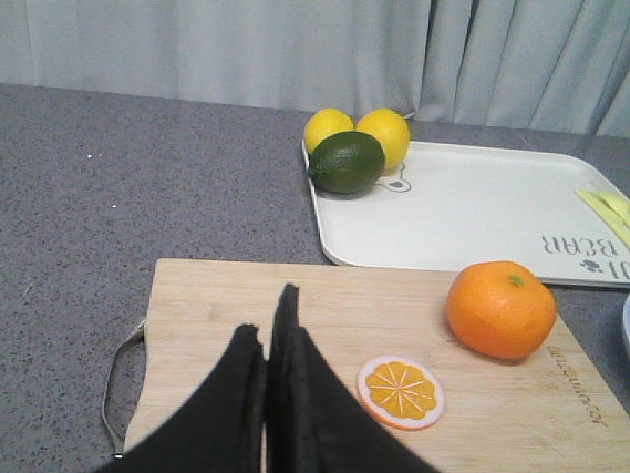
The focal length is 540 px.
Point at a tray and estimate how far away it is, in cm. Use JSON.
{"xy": [461, 205], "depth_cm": 59.7}
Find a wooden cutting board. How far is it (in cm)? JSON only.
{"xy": [533, 432], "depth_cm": 34.9}
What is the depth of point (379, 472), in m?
0.067
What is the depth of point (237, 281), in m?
0.428
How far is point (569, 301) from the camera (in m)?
0.484
